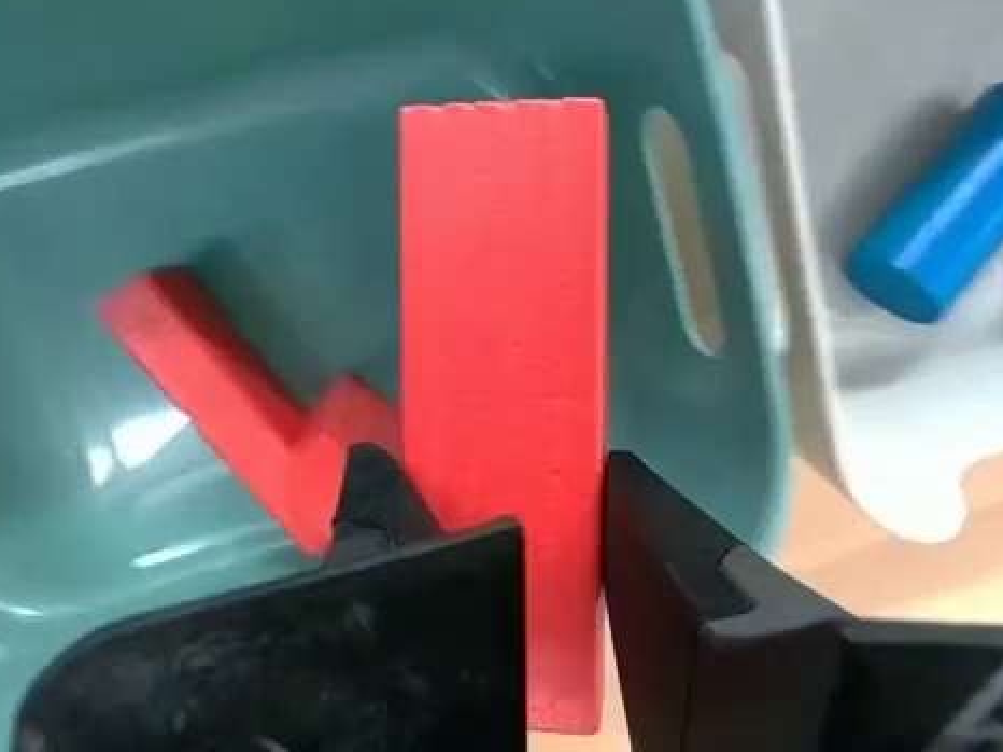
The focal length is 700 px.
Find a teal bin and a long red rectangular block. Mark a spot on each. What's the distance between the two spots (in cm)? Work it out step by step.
Teal bin: pixel (106, 126), depth ≈ 16.3 cm
Long red rectangular block: pixel (504, 160), depth ≈ 8.8 cm
Difference in the image plane ≈ 10.2 cm
Depth difference = 16.3 − 8.8 = 7.5 cm
Distance = √(difference in the image plane² + depth difference²) = √(10.2² + 7.5²) = 12.7 cm
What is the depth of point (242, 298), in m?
0.177
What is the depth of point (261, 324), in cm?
17.8
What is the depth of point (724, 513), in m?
0.140
